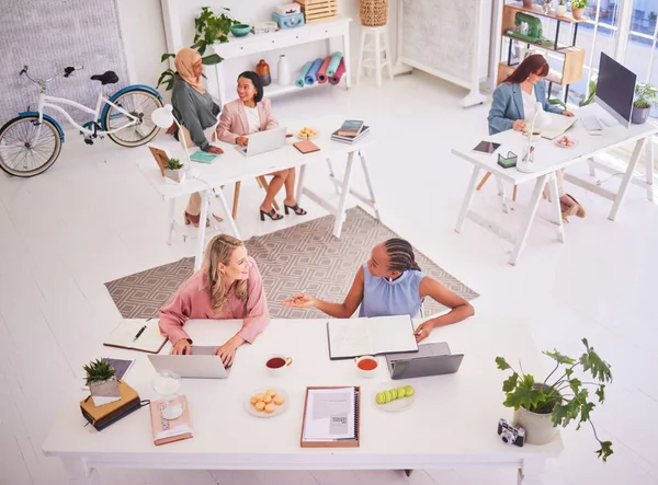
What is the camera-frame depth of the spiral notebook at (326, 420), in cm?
281.4
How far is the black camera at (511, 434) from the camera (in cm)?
268.0
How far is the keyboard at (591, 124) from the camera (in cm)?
531.6
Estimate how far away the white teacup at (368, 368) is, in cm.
306.1
